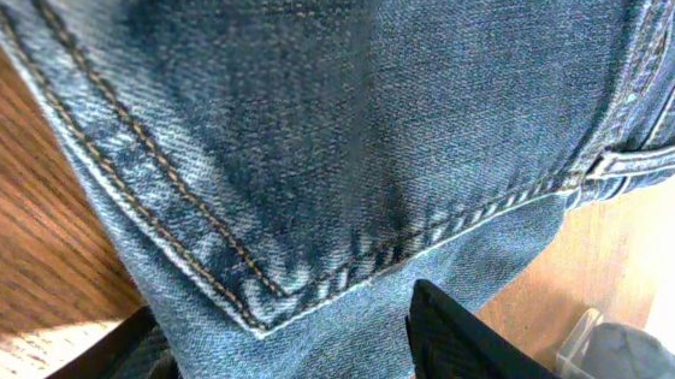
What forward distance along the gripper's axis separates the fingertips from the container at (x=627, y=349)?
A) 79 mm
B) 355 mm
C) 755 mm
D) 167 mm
D) 167 mm
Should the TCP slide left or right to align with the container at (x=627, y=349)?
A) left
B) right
B) right
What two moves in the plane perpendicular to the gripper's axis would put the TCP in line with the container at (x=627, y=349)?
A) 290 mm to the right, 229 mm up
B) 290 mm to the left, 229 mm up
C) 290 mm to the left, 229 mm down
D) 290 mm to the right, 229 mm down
D) 290 mm to the right, 229 mm down
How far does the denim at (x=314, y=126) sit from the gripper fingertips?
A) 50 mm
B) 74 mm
A) 50 mm
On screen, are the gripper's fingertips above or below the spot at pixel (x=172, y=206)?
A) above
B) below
B) below
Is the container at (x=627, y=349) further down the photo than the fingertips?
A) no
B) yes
B) yes
